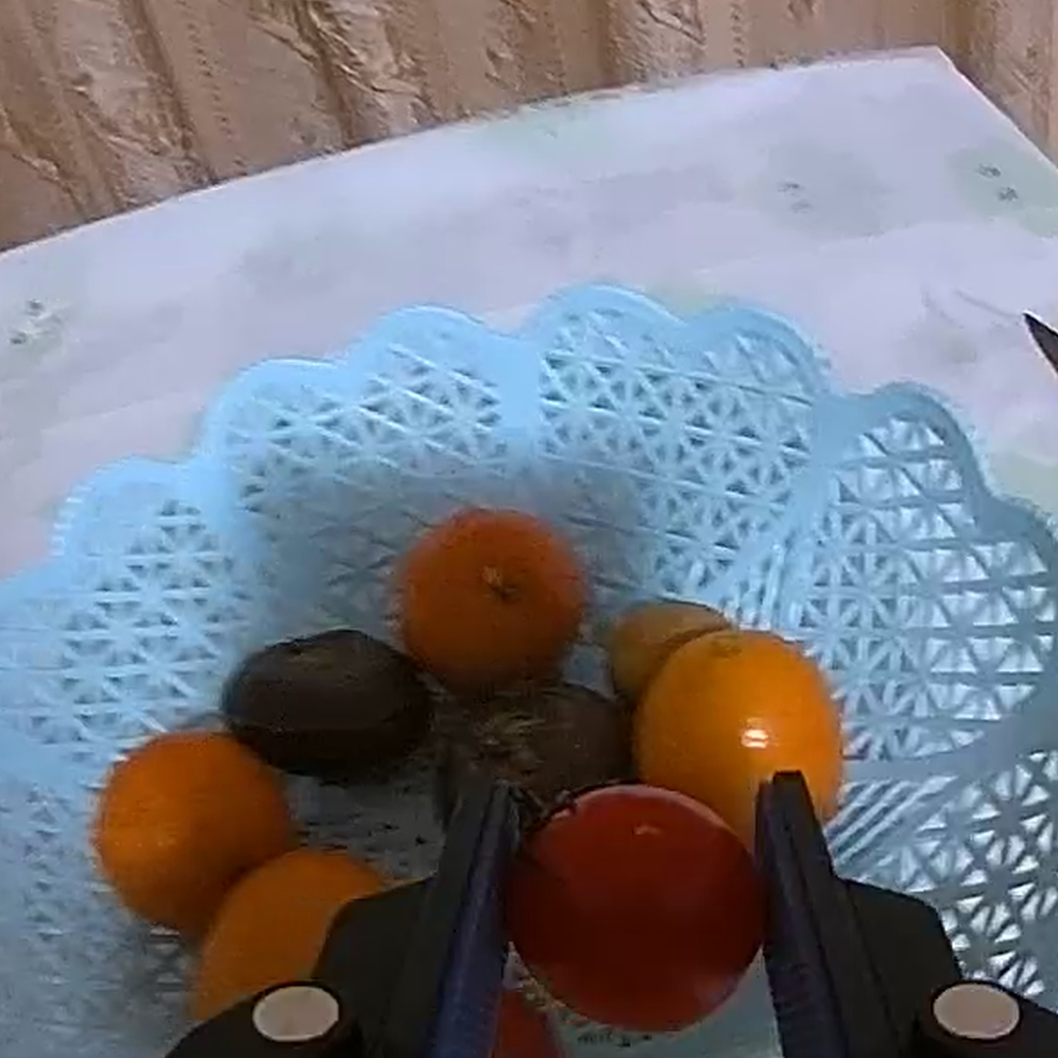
To centre the light blue lattice basket at column 702, row 462 in the photo, should the light blue lattice basket at column 702, row 462 be slid right or left, as seen from the camera? Answer: left
If a tracker's offset is estimated x minus true x (rightward positive), and it put the estimate on the red tomato at column 632, row 906 when the truth was the dark fruit at column 333, row 704, is the offset negative or positive? Answer: positive
If this image were split down the middle into two tiles, which tile would hold the dark fruit at column 333, row 704, right or left? Answer: left
